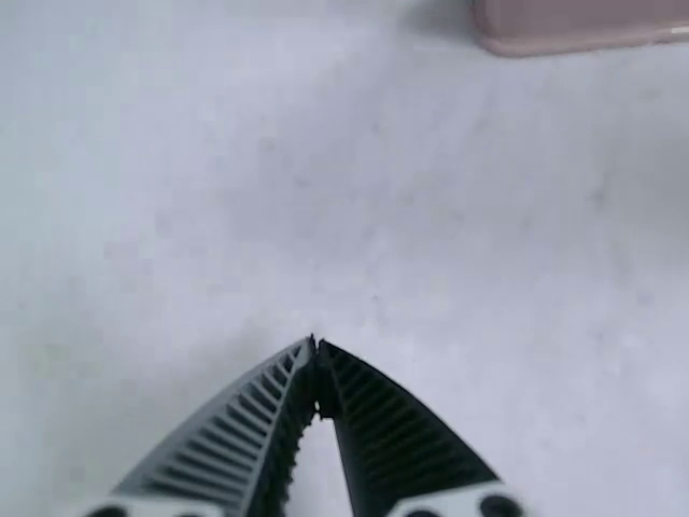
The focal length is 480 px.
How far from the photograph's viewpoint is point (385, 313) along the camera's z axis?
0.167 m

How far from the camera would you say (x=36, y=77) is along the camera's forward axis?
245mm

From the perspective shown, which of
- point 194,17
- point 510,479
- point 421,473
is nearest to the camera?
point 421,473

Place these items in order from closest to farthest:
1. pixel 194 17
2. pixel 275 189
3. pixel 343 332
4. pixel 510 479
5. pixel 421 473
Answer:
pixel 421 473 < pixel 510 479 < pixel 343 332 < pixel 275 189 < pixel 194 17

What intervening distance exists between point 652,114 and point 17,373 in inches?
9.99

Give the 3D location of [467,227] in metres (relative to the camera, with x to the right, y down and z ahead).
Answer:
(0.044, -0.011, 0.175)

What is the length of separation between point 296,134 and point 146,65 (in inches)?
3.60

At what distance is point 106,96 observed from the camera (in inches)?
9.09

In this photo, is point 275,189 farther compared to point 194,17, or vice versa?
point 194,17

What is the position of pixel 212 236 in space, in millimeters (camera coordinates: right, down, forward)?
(-52, -8, 190)

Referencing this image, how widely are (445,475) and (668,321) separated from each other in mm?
110

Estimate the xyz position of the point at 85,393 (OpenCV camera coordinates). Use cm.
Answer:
(-9.1, 4.8, 17.2)

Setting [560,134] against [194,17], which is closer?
[560,134]

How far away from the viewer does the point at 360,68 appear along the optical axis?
213mm

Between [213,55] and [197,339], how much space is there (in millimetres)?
138

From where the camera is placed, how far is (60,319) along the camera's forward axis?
18.6cm

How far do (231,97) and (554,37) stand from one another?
0.451 feet

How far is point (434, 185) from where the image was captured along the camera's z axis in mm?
184

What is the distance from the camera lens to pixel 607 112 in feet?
0.604

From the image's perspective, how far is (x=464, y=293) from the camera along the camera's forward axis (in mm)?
166

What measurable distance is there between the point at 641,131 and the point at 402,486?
0.162 metres

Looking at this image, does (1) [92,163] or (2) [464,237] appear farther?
(1) [92,163]

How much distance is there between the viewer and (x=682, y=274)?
6.21 inches
